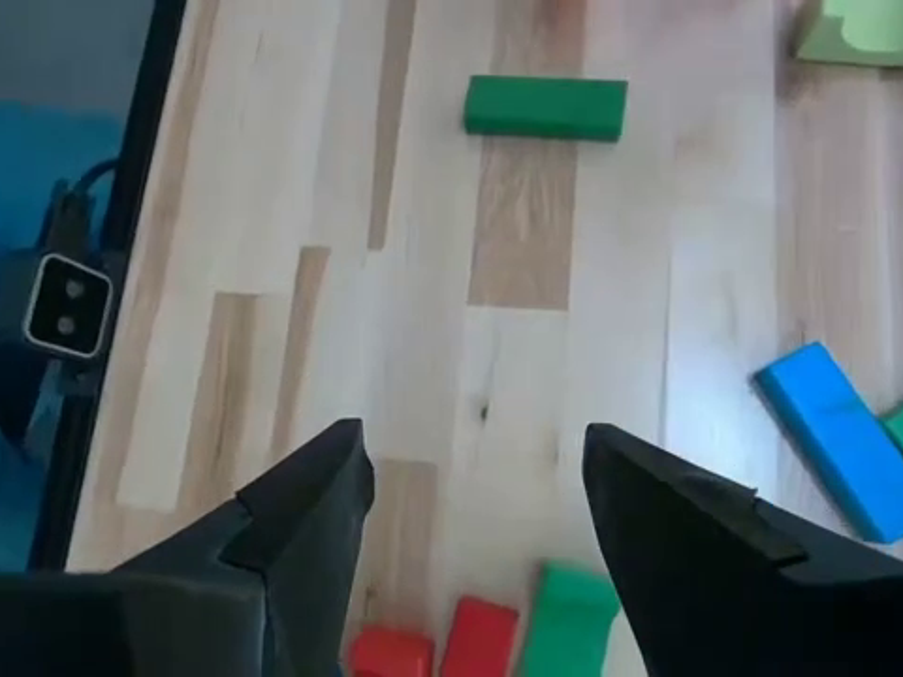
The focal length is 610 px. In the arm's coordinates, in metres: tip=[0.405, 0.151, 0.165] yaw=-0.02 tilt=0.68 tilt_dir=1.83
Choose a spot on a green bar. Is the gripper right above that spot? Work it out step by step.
Green bar: pixel (546, 108)
Going straight down, the gripper lands at: (528, 493)
Offset right in the image ≈ 0.018 m
Offset up in the image ≈ 0.174 m
Image right, in the arm's axes = (cos(yaw), sin(yaw)) = (cos(-0.02), sin(-0.02)) = (1.000, -0.020)
Image up, in the arm's axes = (-sin(yaw), cos(yaw)) = (0.020, 1.000)
Move = offset right × image right + offset up × image up = 0.018 × (1.000, -0.020) + 0.174 × (0.020, 1.000) = (0.021, 0.174) m
Goal = tip + move = (0.405, 0.151) + (0.021, 0.174) = (0.426, 0.325) m
Distance to move = √(0.021² + 0.174²) = 0.175 m
Lined up (within 0.02 m)? 0.175 ≥ 0.02, so no
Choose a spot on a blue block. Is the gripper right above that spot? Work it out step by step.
Blue block: pixel (836, 437)
Going straight down, the gripper lands at: (528, 493)
Offset right in the image ≈ 0.118 m
Offset up in the image ≈ 0.019 m
Image right, in the arm's axes = (cos(yaw), sin(yaw)) = (cos(-0.02), sin(-0.02)) = (1.000, -0.020)
Image up, in the arm's axes = (-sin(yaw), cos(yaw)) = (0.020, 1.000)
Move = offset right × image right + offset up × image up = 0.118 × (1.000, -0.020) + 0.019 × (0.020, 1.000) = (0.118, 0.017) m
Goal = tip + move = (0.405, 0.151) + (0.118, 0.017) = (0.523, 0.168) m
Distance to move = √(0.118² + 0.017²) = 0.119 m
Lined up (within 0.02 m)? 0.119 ≥ 0.02, so no
